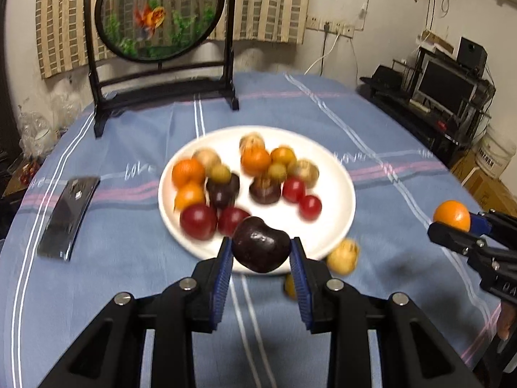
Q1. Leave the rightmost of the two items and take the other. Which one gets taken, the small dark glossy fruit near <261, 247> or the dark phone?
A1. the dark phone

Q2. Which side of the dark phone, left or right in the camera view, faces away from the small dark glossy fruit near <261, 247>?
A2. left

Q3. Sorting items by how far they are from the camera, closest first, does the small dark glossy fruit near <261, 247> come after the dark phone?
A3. no

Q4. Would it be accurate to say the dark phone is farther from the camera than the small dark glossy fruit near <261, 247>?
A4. yes

